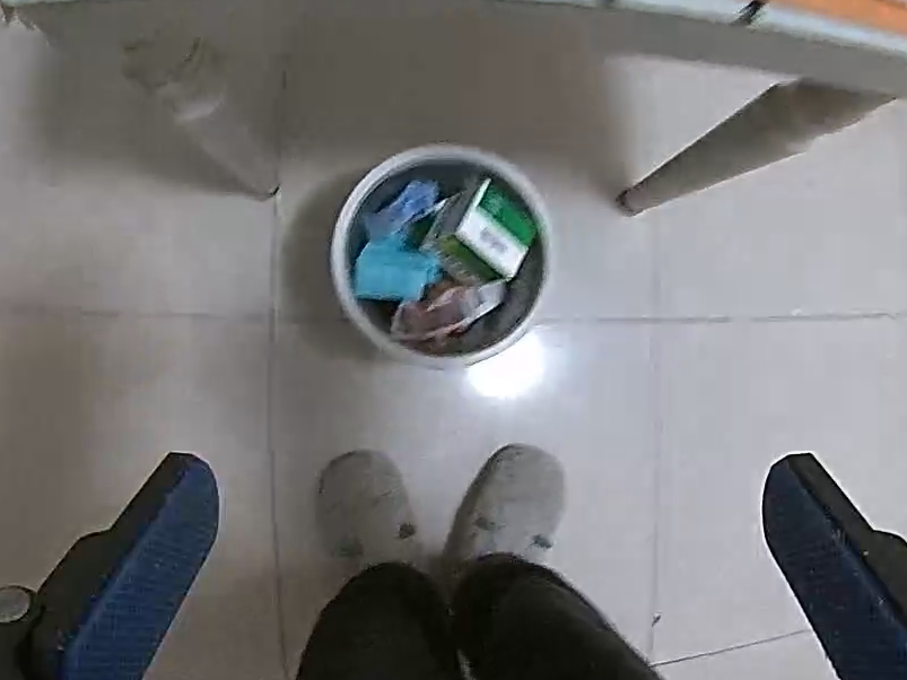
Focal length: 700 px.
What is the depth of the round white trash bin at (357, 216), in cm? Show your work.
Physical span ≈ 23.7 cm
Edge pixels: (414, 359), (466, 150)
Span in pixels = √((466 - 414)² + (359 - 150)²) = 215 px
Depth = focal length × physical span / span in pixels = 700 × 23.7 / 215 = 77.2 cm
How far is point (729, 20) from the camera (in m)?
0.298
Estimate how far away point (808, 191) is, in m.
0.954
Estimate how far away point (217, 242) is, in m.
0.822
